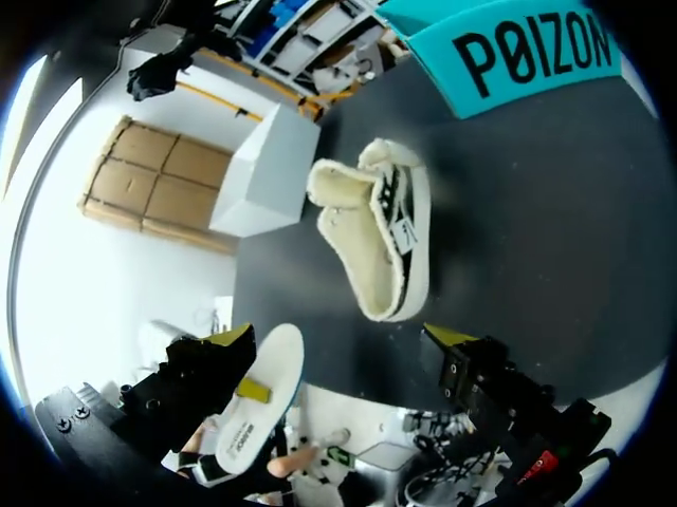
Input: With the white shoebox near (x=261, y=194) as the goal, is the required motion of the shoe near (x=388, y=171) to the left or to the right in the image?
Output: Left.
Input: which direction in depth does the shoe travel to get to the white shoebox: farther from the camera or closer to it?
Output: Farther.
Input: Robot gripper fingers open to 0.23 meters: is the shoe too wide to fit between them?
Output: No.
